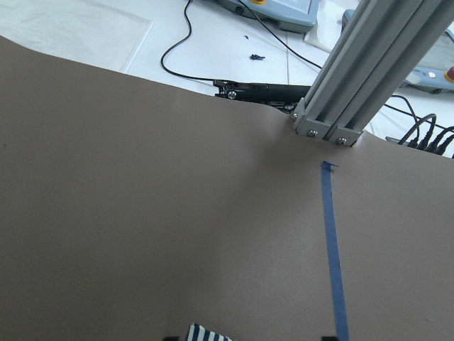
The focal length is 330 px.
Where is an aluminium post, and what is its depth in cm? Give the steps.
Position in the image: (369, 71)
Edge pixels: (339, 37), (398, 85)
Size in pixels = √((398 − 339)² + (85 − 37)²) = 76 px
Actual size ≈ 6.6 cm
Depth = focal length × actual size / size in pixels = 330 × 6.6 / 76 = 28.7 cm
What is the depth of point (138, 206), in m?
0.258
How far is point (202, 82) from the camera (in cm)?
51.6
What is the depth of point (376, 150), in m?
0.364
